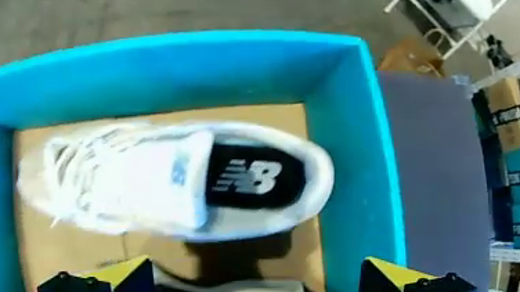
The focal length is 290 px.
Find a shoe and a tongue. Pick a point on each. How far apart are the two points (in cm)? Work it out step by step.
Shoe: pixel (194, 181), depth ≈ 17.3 cm
Tongue: pixel (166, 169), depth ≈ 18.1 cm
Gap across the image ≈ 2.1 cm
Depth gap = 18.1 - 17.3 = 0.8 cm
Total distance = √(gap across the image² + depth gap²) = √(2.1² + 0.8²) = 2.2 cm
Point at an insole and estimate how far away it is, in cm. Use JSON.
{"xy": [249, 176], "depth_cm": 25.7}
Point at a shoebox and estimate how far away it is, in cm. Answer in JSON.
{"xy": [219, 68], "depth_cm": 21.7}
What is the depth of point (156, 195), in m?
0.177
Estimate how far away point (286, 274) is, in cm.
29.5
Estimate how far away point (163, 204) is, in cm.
17.5
